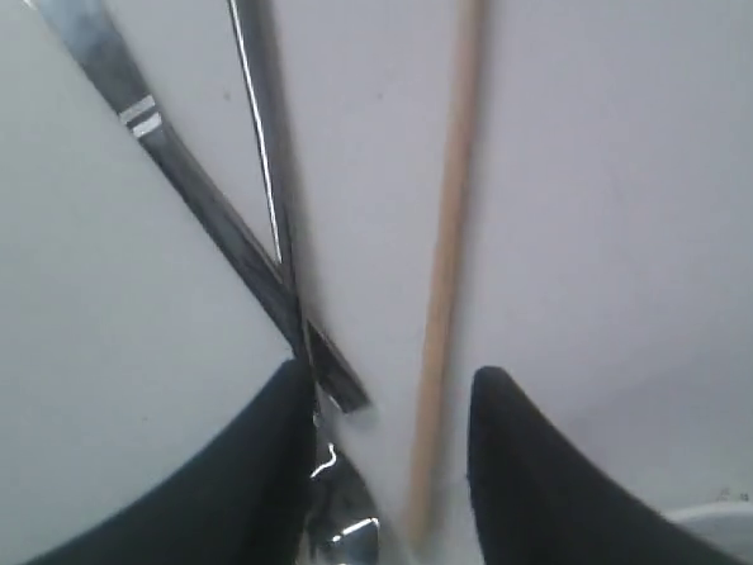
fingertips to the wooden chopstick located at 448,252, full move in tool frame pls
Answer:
0.015 m to the right, 0.007 m up, 0.102 m forward
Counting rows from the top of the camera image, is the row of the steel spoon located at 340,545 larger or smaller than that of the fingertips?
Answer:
larger
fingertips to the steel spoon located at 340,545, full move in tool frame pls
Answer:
0.022 m to the left, 0.086 m down, 0.068 m forward
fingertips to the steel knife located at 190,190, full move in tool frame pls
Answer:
0.069 m to the left, 0.030 m up, 0.097 m forward
